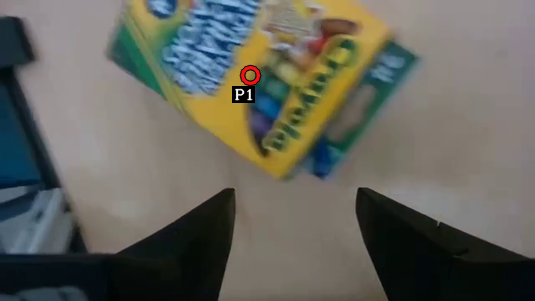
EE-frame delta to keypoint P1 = left: 18 mm; up: 46 mm; forward: 18 mm
